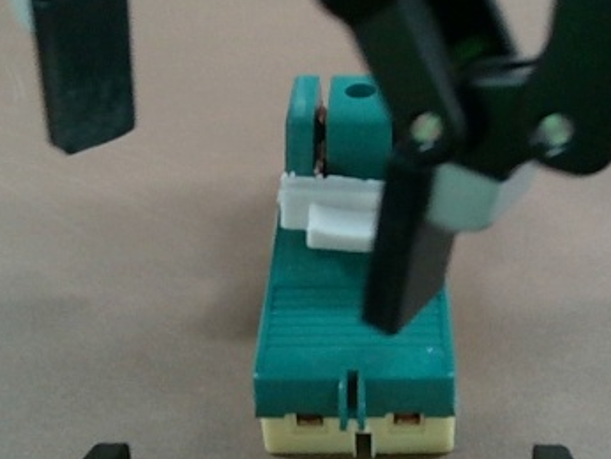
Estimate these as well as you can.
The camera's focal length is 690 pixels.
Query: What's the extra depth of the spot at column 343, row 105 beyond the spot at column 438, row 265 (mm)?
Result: ~59 millimeters.
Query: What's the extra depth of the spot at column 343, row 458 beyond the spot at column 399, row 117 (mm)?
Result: ~47 millimeters.
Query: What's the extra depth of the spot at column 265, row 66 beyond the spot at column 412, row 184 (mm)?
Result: ~204 millimeters.
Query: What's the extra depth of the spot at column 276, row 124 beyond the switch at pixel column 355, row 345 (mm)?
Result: ~132 millimeters.
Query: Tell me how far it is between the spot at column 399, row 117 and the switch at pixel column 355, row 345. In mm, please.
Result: ~56 millimeters.
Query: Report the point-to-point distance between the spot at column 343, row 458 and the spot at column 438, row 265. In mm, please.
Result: ~56 millimeters.
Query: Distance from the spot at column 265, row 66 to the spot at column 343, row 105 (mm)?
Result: ~138 millimeters.
